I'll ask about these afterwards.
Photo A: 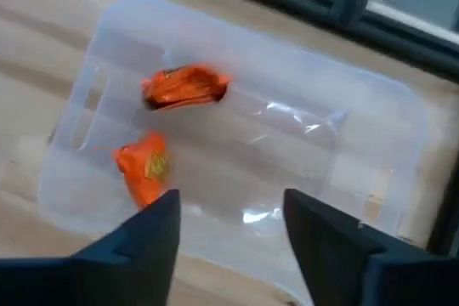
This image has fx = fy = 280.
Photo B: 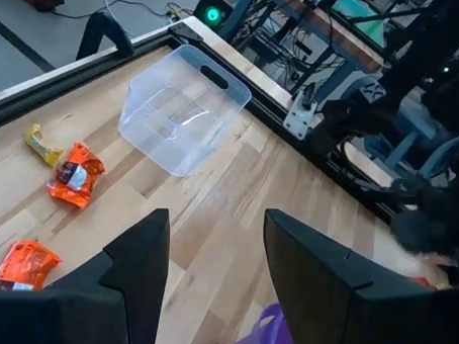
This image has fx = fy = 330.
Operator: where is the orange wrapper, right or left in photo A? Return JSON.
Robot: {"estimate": "left"}
